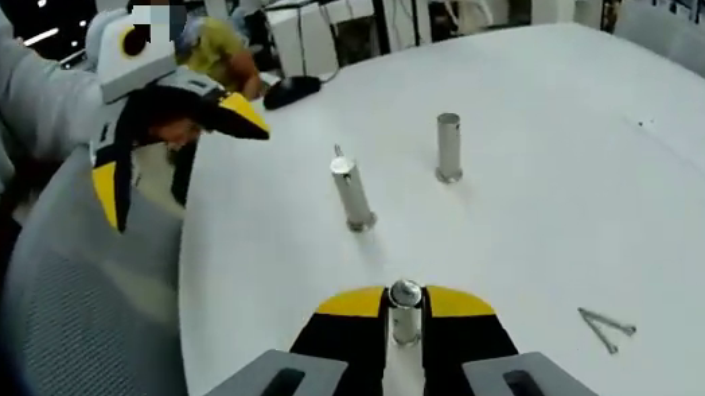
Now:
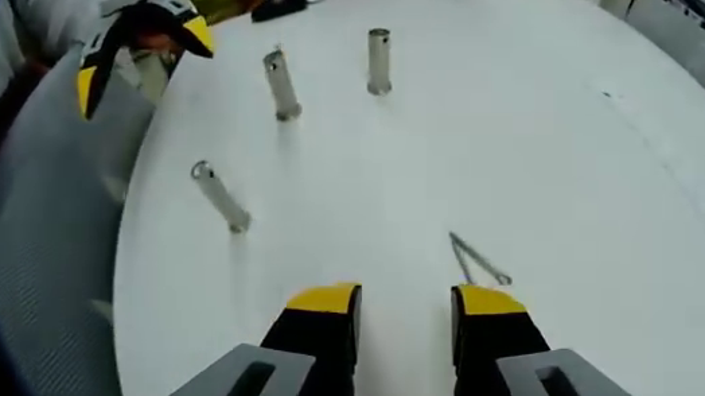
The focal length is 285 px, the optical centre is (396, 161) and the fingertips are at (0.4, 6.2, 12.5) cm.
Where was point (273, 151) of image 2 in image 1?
[361, 269]
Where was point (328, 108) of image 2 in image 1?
[403, 207]
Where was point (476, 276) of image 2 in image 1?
[610, 337]
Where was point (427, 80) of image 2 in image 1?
[487, 154]
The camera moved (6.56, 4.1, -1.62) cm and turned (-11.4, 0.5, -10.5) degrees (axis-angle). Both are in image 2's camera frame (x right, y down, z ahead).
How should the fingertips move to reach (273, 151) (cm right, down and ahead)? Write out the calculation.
In image 1: (361, 269)
Lens distortion: too large to triangulate
Depth ≈ 22.8 cm
Right of the camera ≈ -10.5 cm
Down from the camera ≈ -0.8 cm
From the fingertips = (right, down, depth) - fingertips = (-10.5, -0.8, 22.8) - (0.4, 6.2, 12.5) = (-10.9, -7.0, 10.3) cm
If I closed now, would that point be between the fingertips? no
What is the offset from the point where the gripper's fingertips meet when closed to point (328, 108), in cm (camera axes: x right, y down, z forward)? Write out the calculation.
In image 1: (403, 207)
Lens distortion: small
Corrected for the turn = (403, 207) rotated by (11.4, -0.5, 10.5) degrees = (397, 150)
Shift in x = 397 - 328 = 69 px
Pixels from centre = 397 - 396 = 1 px
Depth = (focal length · move right - pixels from centre · move ahead) / shift = (285 · 6.56 - 1 · (-1.62)) / 69 = (1869.6 - (-1.62)) / 69 = 1871.22 / 69 = 27.1 cm
Right of the camera ≈ -6.6 cm
Down from the camera ≈ -5.2 cm
From the fingertips = (right, down, depth) - fingertips = (-6.6, -5.2, 27.1) - (0.4, 6.2, 12.5) = (-7.0, -11.4, 14.6) cm
If I closed now, would that point be between the fingertips? no
